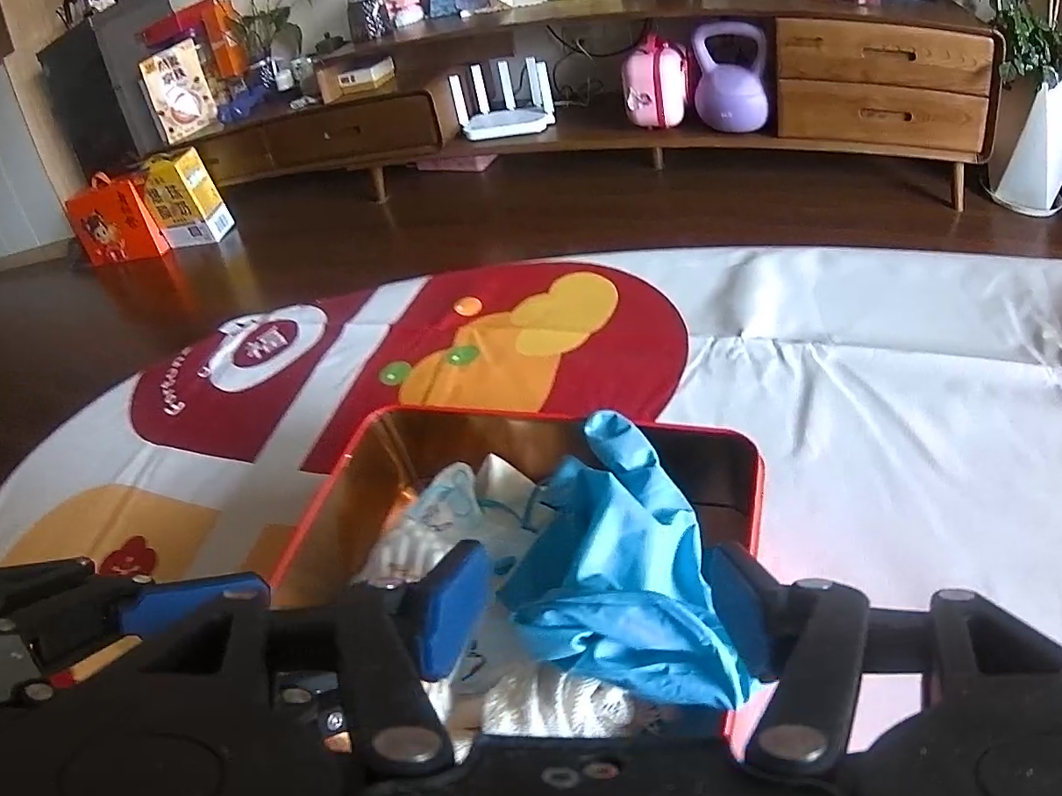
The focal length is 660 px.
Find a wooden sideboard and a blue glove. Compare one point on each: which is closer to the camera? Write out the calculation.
Wooden sideboard: pixel (896, 76), depth ≈ 121.5 cm
Blue glove: pixel (609, 594), depth ≈ 19.2 cm
Depths: 19.2 < 121.5
Closer to the camera: blue glove
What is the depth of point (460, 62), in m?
1.548
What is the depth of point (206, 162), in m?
1.733
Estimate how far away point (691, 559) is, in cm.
21.0
